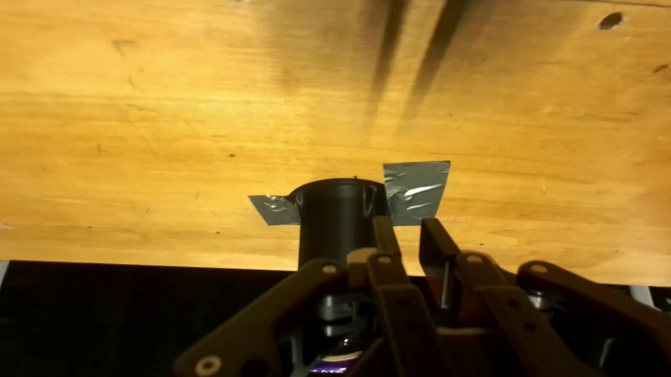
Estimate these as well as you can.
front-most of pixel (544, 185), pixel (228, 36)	pixel (228, 36)
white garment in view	No.
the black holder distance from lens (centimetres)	30.1
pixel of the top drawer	Top drawer not found.
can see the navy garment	No.
